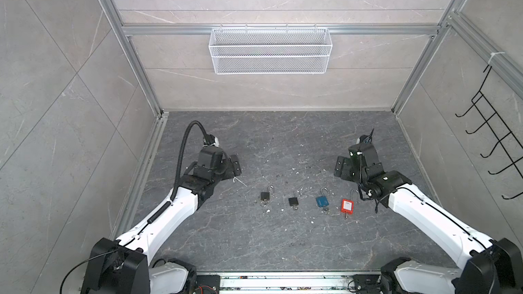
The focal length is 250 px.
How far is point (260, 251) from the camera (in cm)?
82.2
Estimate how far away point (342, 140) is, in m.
1.119
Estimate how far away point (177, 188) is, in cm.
56.6
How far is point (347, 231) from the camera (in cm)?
86.4
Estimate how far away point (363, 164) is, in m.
0.648
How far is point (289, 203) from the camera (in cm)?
92.5
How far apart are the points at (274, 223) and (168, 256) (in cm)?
36.3
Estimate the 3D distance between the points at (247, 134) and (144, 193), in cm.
47.9
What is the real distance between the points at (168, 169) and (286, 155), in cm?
49.4
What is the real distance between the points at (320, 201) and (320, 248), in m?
0.161
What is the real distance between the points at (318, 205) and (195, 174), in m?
0.488
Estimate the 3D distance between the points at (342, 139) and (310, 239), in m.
0.477
